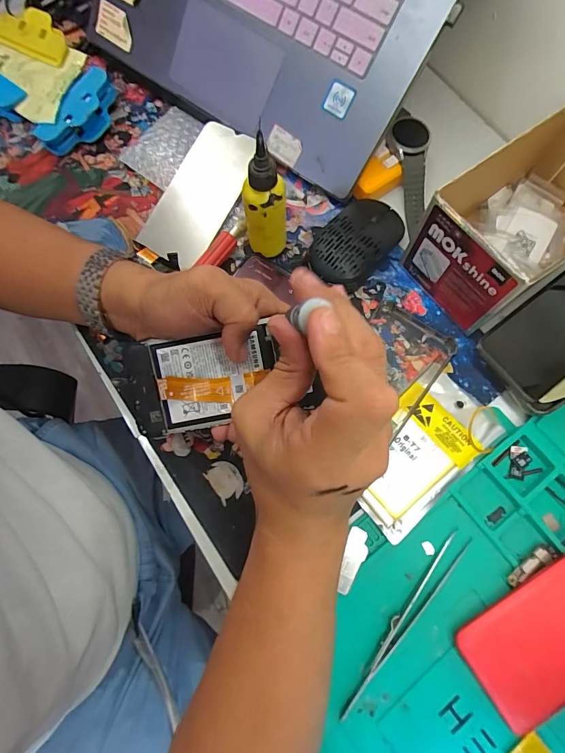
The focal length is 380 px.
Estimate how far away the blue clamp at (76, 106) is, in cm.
41.3
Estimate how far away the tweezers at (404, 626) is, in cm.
28.5
